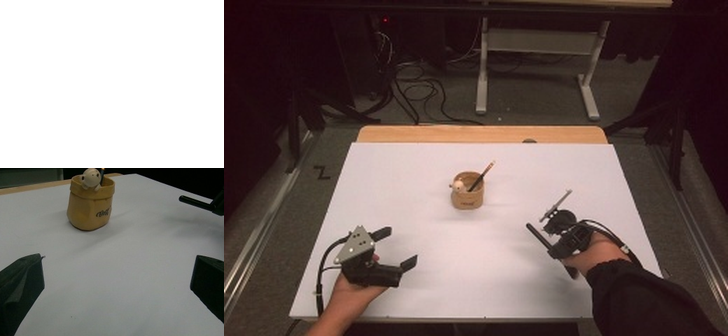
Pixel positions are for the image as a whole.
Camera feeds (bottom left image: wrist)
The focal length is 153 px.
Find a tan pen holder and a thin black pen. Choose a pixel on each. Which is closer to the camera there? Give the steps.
Tan pen holder: pixel (89, 206), depth ≈ 24.7 cm
Thin black pen: pixel (199, 204), depth ≈ 29.7 cm
Compare the depths: 24.7 < 29.7
Closer: tan pen holder
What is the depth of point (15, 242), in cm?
23.3
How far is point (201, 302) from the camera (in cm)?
18.8
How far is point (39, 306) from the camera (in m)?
0.160
